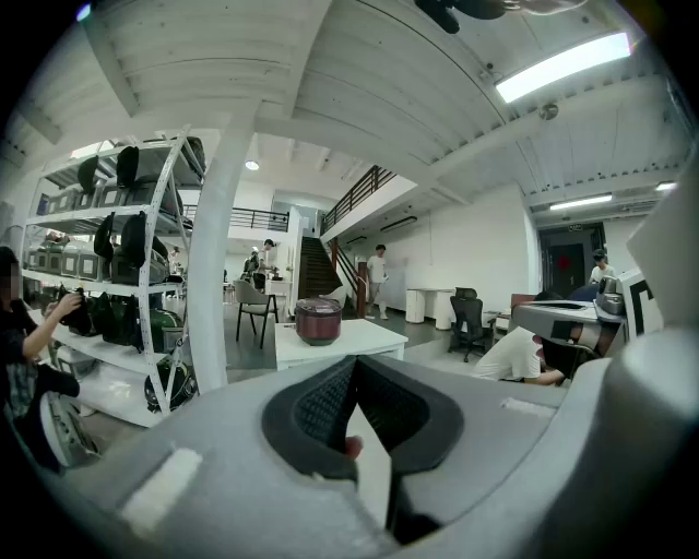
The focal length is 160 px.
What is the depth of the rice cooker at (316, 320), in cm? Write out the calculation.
True span ≈ 24.6 cm
Endpoints: (295, 320), (341, 320)
Span in pixels = 341 − 295 = 46 px
Depth = focal length × true span / span in pixels = 160 × 24.6 / 46 = 85.6 cm
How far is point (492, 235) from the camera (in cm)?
229.4
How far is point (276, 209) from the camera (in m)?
6.718
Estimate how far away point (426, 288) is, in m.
3.352
